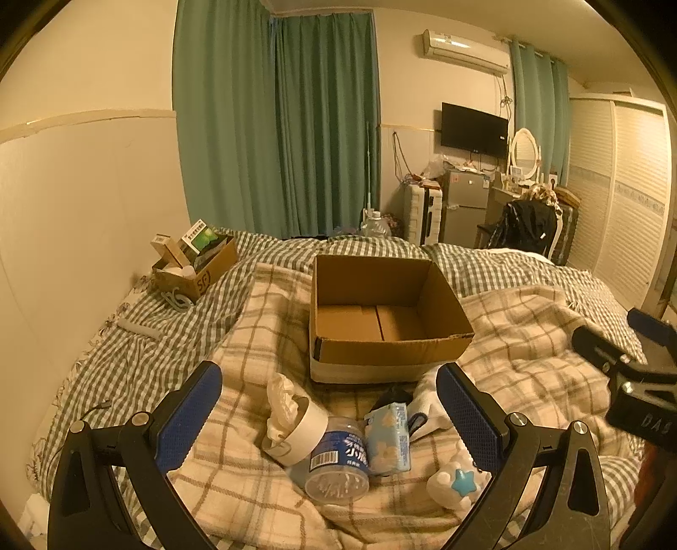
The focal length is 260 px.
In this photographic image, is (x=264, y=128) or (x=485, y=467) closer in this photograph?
(x=485, y=467)

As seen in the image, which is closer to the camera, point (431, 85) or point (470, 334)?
point (470, 334)

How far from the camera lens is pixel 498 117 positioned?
1692 millimetres

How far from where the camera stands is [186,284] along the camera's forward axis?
552 millimetres

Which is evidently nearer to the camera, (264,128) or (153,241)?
(153,241)

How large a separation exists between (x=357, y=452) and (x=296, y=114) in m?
2.557

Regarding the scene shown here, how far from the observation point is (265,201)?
1.877 metres

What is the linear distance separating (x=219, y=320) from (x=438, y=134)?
2.444m

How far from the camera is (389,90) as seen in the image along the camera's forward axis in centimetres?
182.0

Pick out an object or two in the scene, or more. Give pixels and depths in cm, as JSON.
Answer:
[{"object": "blue label", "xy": [338, 461], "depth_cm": 20.0}, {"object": "blue tissue pack", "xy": [388, 436], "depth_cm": 22.0}, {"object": "white rolled cloth", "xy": [427, 406], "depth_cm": 23.8}, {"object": "empty open cardboard box", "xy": [389, 322], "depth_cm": 46.6}, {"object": "blue star", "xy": [454, 485], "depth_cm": 16.0}]

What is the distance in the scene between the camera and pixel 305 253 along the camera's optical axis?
0.587m

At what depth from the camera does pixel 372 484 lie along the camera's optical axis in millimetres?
214

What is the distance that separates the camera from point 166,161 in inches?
26.60

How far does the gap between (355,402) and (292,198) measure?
2.332m

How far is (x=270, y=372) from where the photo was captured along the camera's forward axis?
311 millimetres

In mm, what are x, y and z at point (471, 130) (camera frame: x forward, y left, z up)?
(1823, -1336, 1480)

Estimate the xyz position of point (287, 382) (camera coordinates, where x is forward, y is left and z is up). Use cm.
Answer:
(28.4, 4.7, -10.8)

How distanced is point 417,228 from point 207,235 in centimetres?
178.8
